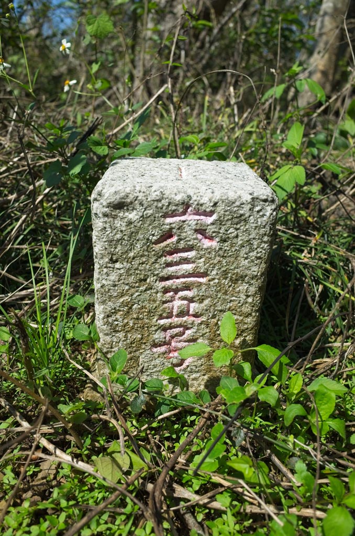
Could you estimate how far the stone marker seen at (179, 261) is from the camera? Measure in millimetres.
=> 495 mm.
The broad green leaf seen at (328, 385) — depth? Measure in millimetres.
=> 479 mm.
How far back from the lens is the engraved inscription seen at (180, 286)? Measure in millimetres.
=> 503 mm.
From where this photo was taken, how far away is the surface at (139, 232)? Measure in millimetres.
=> 478 mm.
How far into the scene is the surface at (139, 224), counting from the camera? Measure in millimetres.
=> 476 mm.
